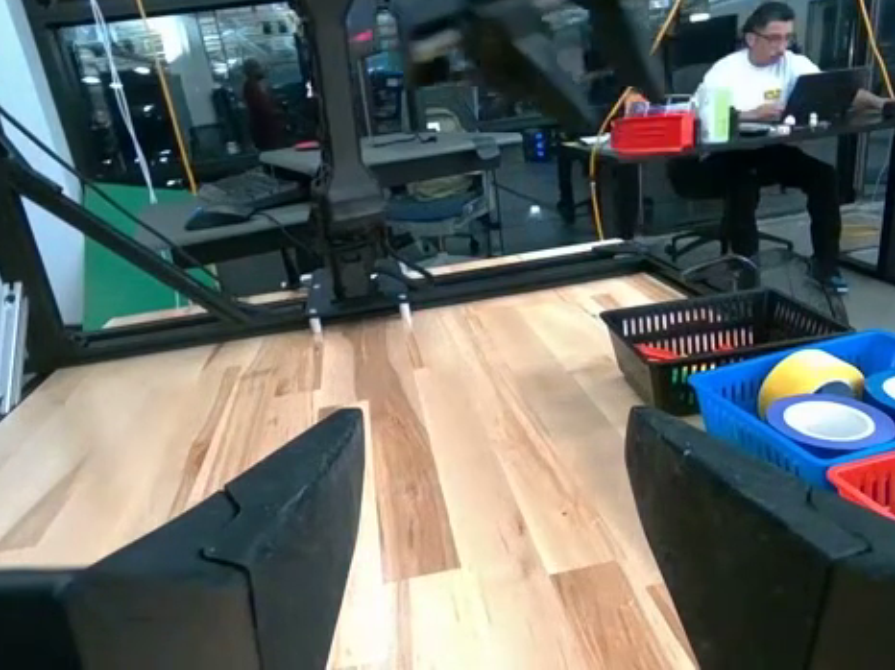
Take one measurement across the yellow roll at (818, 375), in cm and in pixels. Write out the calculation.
Actual span ≈ 5.6 cm
Endpoints: (762, 387), (856, 368)
Span in pixels = √((856 - 762)² + (387 - 368)²) = 96 px
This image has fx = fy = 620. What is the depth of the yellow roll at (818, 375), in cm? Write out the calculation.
Distance from the camera = focal length × actual span / span in pixels = 620 × 5.6 / 96 = 36.2 cm
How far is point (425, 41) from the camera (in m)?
0.32
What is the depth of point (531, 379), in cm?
54.8
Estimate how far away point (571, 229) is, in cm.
347.4
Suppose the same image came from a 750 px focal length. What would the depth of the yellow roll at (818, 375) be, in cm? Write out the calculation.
Distance from the camera = focal length × actual span / span in pixels = 750 × 5.6 / 96 = 43.8 cm
